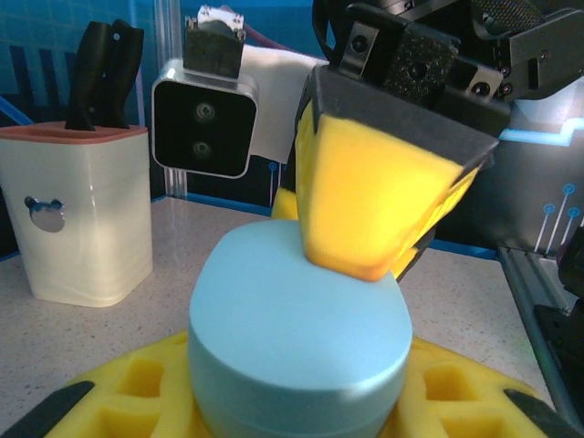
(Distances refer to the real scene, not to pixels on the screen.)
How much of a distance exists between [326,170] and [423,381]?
0.046 m

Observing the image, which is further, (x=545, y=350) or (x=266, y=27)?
(x=266, y=27)

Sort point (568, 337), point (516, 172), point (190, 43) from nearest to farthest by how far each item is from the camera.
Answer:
point (190, 43) → point (568, 337) → point (516, 172)

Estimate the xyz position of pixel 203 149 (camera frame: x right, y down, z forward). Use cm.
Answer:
(-3.8, -3.0, 15.5)

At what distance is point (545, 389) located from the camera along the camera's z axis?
1.135ft

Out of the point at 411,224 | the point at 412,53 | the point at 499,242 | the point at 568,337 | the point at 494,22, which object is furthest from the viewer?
the point at 499,242

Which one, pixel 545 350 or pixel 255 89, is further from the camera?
pixel 545 350

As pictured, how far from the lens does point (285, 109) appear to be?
15.9 centimetres

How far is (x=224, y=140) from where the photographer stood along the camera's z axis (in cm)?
15.3

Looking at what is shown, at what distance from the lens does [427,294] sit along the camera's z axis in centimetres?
49.7

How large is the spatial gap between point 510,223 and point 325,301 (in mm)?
712

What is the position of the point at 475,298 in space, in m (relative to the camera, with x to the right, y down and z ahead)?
(0.257, 0.112, 0.494)

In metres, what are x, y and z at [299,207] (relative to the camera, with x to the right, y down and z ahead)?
(0.002, -0.003, 0.085)

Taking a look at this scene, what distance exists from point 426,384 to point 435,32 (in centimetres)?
10.9

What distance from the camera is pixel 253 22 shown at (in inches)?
27.88

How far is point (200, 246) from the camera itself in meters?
0.598

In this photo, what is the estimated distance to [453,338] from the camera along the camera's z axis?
1.348 ft

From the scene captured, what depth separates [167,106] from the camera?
0.142m

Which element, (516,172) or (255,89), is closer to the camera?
(255,89)

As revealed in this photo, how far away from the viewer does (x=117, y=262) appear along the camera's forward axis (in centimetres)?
42.4

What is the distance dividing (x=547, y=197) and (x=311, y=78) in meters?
0.670

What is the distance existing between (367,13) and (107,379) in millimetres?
129

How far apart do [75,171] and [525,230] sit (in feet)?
2.337
